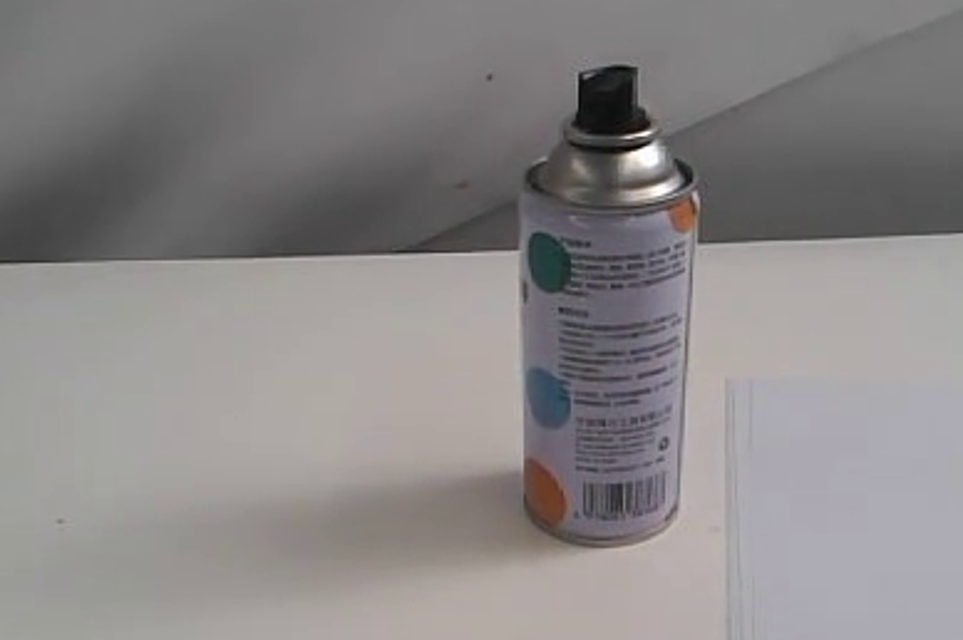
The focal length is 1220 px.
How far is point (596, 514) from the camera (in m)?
0.449
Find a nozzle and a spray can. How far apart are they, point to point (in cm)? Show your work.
Nozzle: pixel (606, 93), depth ≈ 38.1 cm
Spray can: pixel (606, 209), depth ≈ 37.9 cm
Offset in the image plane ≈ 3.7 cm
Depth offset = 38.1 - 37.9 = 0.2 cm
Straight-line distance = √(offset in the image plane² + depth offset²) = √(3.7² + 0.2²) = 3.7 cm
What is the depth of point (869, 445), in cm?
51.0
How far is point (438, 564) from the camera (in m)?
0.450
